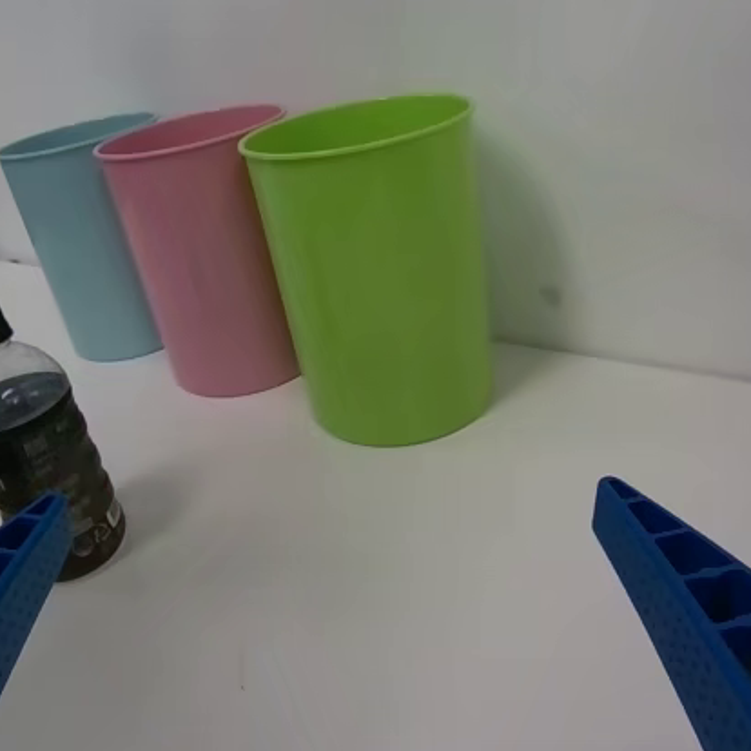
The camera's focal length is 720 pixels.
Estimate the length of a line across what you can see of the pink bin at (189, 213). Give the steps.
Actual span: about 26.5 cm
Edges: (186, 115), (233, 394)
Span in pixels = sqrt((233 - 186)^2 + (394 - 115)^2) = 283 px
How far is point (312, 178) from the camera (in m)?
0.43
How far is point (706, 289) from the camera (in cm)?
50.5
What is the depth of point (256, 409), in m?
0.60
